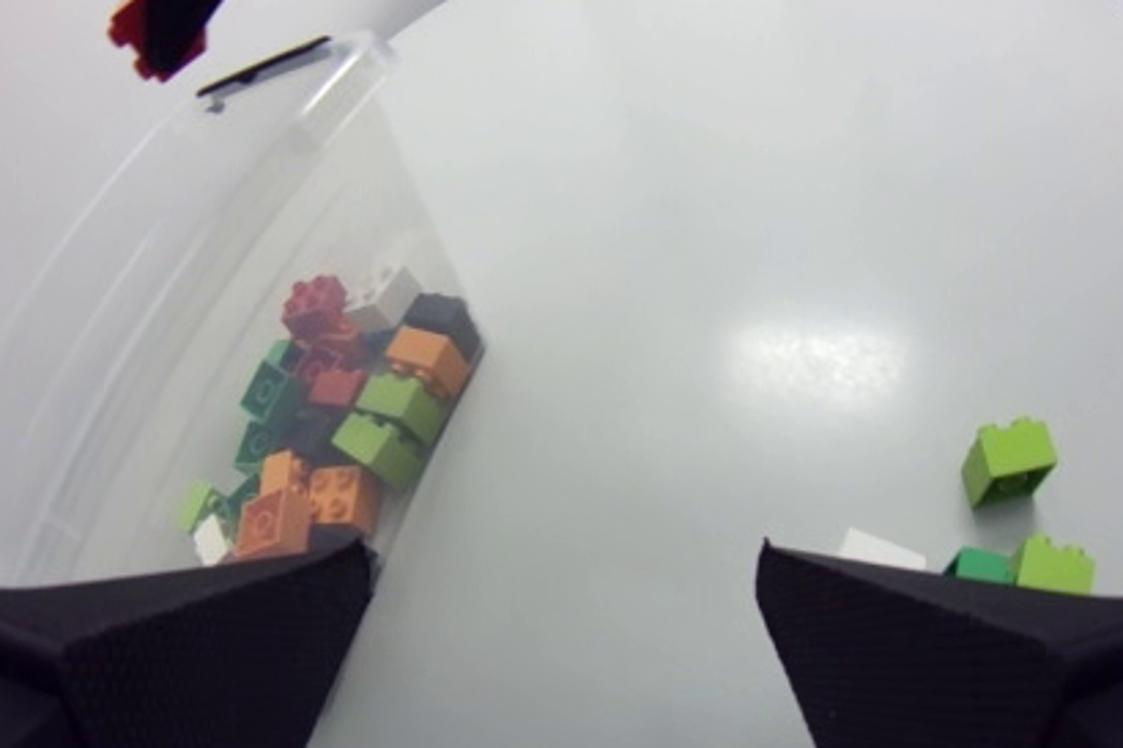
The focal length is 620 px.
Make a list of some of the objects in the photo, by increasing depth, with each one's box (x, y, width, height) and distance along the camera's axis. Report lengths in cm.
- lime green toy brick: [1011, 534, 85, 61], 16.4 cm
- lime green toy brick: [945, 548, 68, 36], 17.4 cm
- lime green toy brick: [175, 482, 50, 52], 17.9 cm
- lime green toy brick: [961, 416, 96, 91], 18.6 cm
- white toy brick: [192, 515, 38, 52], 18.8 cm
- lime green toy brick: [233, 422, 44, 55], 20.3 cm
- lime green toy brick: [241, 362, 63, 68], 20.6 cm
- orange toy brick: [236, 488, 76, 71], 21.4 cm
- orange toy brick: [260, 449, 50, 44], 21.7 cm
- red toy brick: [282, 274, 63, 66], 21.7 cm
- red toy brick: [307, 367, 60, 41], 23.8 cm
- orange toy brick: [310, 466, 68, 68], 25.4 cm
- white toy brick: [345, 263, 77, 71], 25.9 cm
- lime green toy brick: [331, 411, 91, 79], 27.9 cm
- lime green toy brick: [356, 373, 88, 71], 28.6 cm
- orange toy brick: [386, 326, 82, 74], 29.8 cm

